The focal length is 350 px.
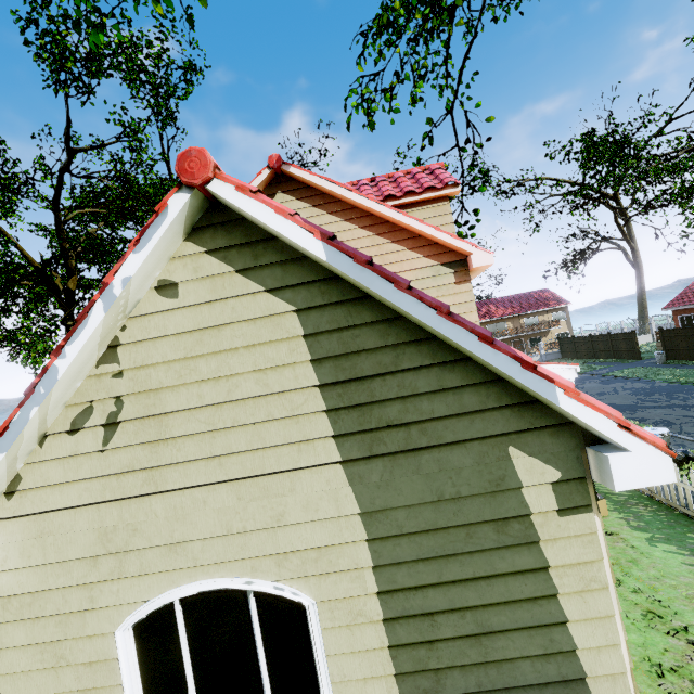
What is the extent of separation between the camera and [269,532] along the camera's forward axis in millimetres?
3324

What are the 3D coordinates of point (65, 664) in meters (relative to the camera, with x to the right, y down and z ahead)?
(-2.76, 3.11, 3.40)

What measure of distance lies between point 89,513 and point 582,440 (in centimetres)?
480

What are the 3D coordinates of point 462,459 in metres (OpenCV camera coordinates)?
(1.08, 1.05, 3.24)

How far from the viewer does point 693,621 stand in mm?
4938

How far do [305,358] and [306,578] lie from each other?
209 cm

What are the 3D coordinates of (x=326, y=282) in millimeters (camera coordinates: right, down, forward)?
(-195, -626, 3365)

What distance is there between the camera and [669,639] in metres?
4.74

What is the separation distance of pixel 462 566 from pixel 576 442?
155 cm

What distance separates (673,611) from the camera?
5164 millimetres

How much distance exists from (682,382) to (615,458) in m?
23.9

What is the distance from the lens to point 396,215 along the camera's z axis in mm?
8039

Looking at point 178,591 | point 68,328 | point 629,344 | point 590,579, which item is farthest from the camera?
point 629,344

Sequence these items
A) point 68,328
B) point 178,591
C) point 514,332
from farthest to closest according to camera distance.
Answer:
point 514,332, point 68,328, point 178,591

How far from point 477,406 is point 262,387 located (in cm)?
205

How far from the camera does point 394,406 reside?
10.8ft

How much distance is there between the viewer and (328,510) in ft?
10.8

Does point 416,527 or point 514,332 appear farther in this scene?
point 514,332

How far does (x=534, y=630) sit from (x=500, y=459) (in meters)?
1.57

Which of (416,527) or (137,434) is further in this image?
(137,434)

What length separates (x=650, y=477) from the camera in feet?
9.37

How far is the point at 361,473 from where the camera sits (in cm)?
330
